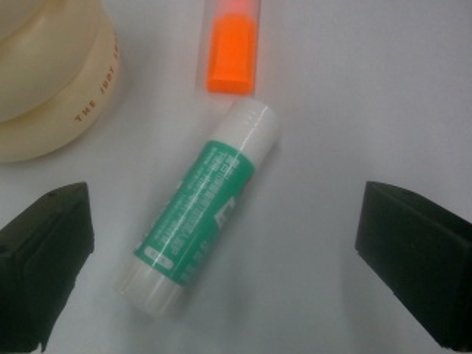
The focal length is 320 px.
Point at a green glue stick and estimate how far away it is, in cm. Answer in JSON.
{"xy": [170, 254], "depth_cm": 12.2}
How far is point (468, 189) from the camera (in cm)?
15.3
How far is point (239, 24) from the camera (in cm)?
16.7
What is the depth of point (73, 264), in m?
0.080
